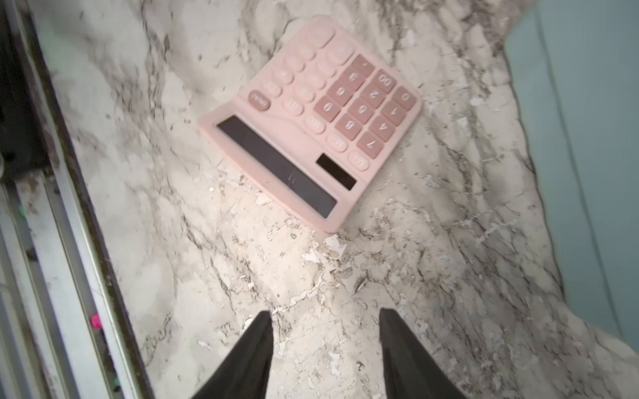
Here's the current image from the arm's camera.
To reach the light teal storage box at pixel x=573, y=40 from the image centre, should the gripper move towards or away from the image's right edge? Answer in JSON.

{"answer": "towards"}

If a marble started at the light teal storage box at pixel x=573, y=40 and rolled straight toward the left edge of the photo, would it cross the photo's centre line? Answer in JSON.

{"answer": "yes"}

